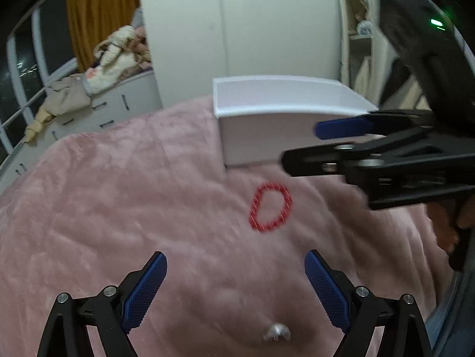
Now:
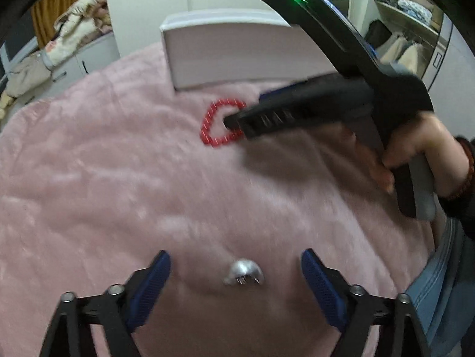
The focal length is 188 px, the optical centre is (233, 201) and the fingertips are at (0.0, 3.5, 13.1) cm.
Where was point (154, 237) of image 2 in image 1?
[213, 305]
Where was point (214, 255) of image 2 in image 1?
[258, 320]
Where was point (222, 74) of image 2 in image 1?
[269, 155]
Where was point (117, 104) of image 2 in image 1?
[170, 172]
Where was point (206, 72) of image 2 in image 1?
[254, 153]
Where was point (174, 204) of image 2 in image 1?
[228, 279]
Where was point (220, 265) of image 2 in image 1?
[261, 327]
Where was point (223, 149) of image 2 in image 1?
[268, 235]
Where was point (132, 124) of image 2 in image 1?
[188, 199]
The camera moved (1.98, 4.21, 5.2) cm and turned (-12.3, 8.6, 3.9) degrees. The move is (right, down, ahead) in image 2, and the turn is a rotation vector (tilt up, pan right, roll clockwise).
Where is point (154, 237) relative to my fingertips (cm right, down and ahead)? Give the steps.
Match in image 1: (213, 305)
Lens distortion: too large to triangulate
Depth: about 13.9 cm
Right of the camera: about -6.4 cm
Down from the camera: about 2.9 cm
Offset = (right, down, depth) - fingertips = (-6.4, 2.9, 13.9) - (0.0, 3.5, 13.1) = (-6.4, -0.6, 0.8) cm
Is that point where the fingertips would close? no
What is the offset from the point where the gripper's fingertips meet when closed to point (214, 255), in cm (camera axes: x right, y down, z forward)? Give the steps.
Match in image 1: (258, 320)
Lens distortion: too large to triangulate
Depth: about 13.6 cm
Right of the camera = (x - centre x) * depth / focal length = (214 - 233) * 13.6 / 188 = -1.4 cm
Down from the camera = (y - centre y) * depth / focal length = (255 - 201) * 13.6 / 188 = 3.9 cm
Offset = (right, down, depth) - fingertips = (-1.4, 3.9, 13.6) - (0.0, 3.5, 13.1) = (-1.4, 0.4, 0.5) cm
Is that point where the fingertips would close? yes
